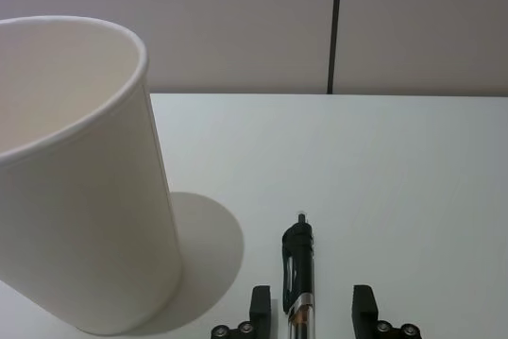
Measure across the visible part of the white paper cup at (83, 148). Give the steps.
Physical size ≈ 12.7 cm
Edges: (83, 18), (83, 330)
Size in the image = 330 − 18 = 312 px
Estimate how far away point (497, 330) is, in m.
0.175
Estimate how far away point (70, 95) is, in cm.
14.6
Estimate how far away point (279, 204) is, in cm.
22.8
